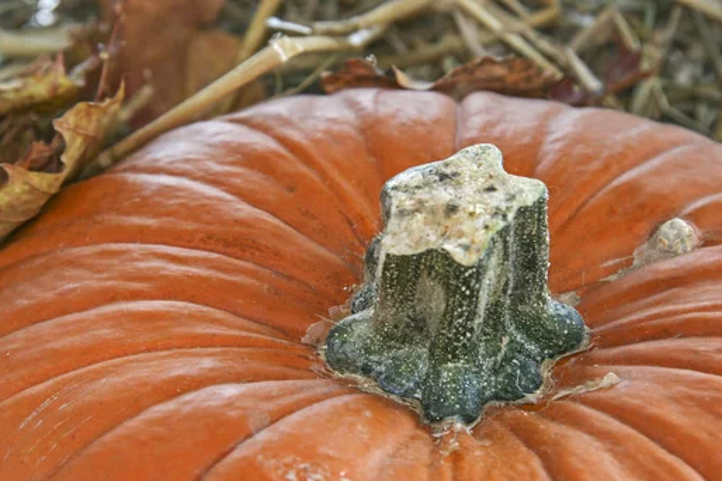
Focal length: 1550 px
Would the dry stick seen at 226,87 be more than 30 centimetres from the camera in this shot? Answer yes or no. yes
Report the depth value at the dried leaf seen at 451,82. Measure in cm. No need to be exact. 61 centimetres
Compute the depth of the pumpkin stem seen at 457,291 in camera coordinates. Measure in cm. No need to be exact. 44 centimetres
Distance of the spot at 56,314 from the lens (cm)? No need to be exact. 48 centimetres
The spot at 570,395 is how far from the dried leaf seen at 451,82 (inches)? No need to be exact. 8 inches
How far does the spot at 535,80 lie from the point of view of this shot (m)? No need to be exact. 0.62 metres
